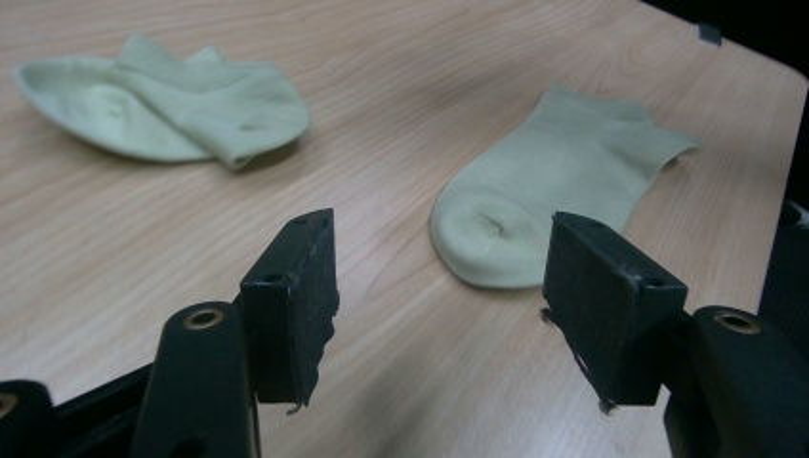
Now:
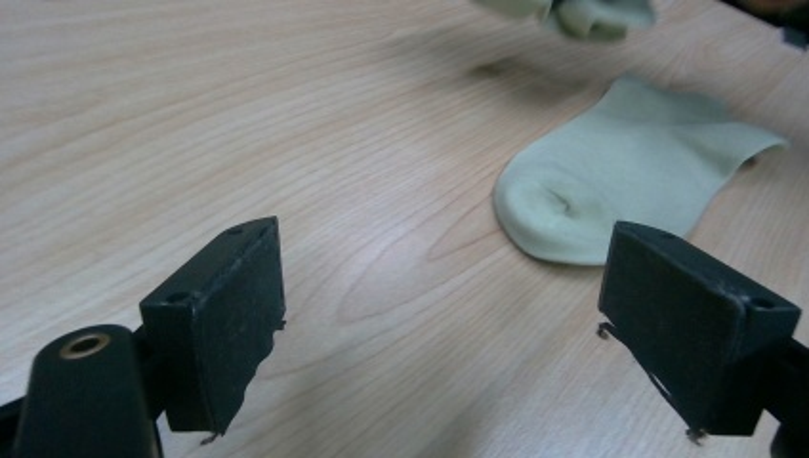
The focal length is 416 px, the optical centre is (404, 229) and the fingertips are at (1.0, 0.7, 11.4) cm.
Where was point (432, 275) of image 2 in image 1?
[374, 313]
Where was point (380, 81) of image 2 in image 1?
[314, 115]
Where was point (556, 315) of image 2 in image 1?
[494, 339]
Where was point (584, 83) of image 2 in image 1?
[516, 97]
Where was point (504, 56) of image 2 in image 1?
[438, 76]
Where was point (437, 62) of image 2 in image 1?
[371, 88]
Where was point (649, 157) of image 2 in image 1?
[577, 169]
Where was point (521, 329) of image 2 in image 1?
[461, 358]
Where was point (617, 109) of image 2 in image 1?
[546, 122]
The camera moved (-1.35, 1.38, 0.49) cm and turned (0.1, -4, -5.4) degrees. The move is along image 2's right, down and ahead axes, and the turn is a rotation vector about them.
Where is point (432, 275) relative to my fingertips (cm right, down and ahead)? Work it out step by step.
Match in image 1: (374, 313)
Lens distortion: small
With the camera's turn undone = (374, 313) rotated by (-0.1, 4, 5.4) degrees = (395, 312)
Shift in x = 395 - 432 = -37 px
Pixels from centre = 395 - 404 = -9 px
Depth = (focal length · move right - pixels from centre · move ahead) / shift = (416 · (-1.35) - (-9) · 0.49) / (-37) = (-561.6 - (-4.41)) / (-37) = -557.19 / (-37) = 15.1 cm
Right of the camera = (x - centre x) · depth / focal length = (432 - 404) · 15.1 / 416 = 1.0 cm
Down from the camera = (y - centre y) · depth / focal length = (275 - 229) · 15.1 / 416 = 1.7 cm
From the fingertips = (right, down, depth) - fingertips = (1.0, 1.7, 15.1) - (1.0, 0.7, 11.4) = (0.0, 1.0, 3.7) cm
Between the fingers? no
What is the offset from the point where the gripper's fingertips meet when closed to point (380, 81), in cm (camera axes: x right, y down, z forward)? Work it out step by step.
Match in image 1: (314, 115)
Lens distortion: small
With the camera's turn undone = (314, 115) rotated by (-0.1, 4, 5.4) degrees = (355, 111)
Shift in y = 111 - 81 = 30 px
Pixels from centre = 111 - 229 = -118 px
Depth = (focal length · move down - pixels from centre · move ahead) / shift = (416 · 1.38 - (-118) · 0.49) / 30 = (574.08 - (-57.82)) / 30 = 631.9 / 30 = 21.1 cm
Right of the camera = (x - centre x) · depth / focal length = (380 - 404) · 21.1 / 416 = -1.2 cm
Down from the camera = (y - centre y) · depth / focal length = (81 - 229) · 21.1 / 416 = -7.5 cm
From the fingertips = (right, down, depth) - fingertips = (-1.2, -7.5, 21.1) - (1.0, 0.7, 11.4) = (-2.2, -8.2, 9.7) cm
Between the fingers? no
